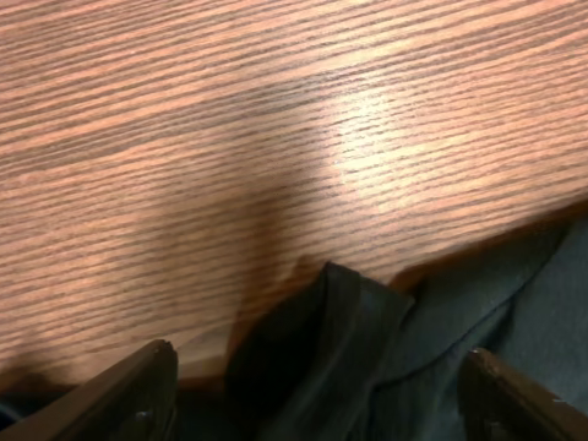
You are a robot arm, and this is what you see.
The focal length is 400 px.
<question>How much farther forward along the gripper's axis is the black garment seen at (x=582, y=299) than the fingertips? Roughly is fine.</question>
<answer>Approximately 7cm</answer>
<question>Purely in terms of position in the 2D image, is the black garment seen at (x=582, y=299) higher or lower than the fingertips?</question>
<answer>Higher</answer>
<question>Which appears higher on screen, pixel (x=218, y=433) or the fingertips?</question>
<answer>The fingertips</answer>
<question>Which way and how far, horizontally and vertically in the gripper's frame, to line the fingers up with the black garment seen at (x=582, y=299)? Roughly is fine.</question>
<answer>11cm to the right, 3cm down</answer>
